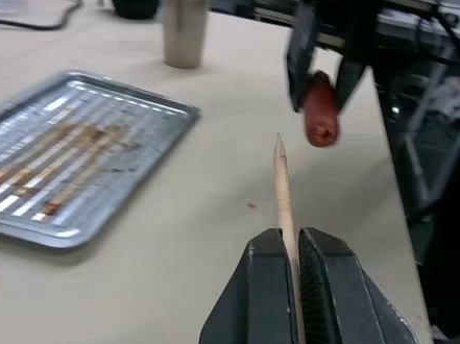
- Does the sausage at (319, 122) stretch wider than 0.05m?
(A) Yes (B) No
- (B)
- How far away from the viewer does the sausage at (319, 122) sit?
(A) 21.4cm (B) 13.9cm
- (A)
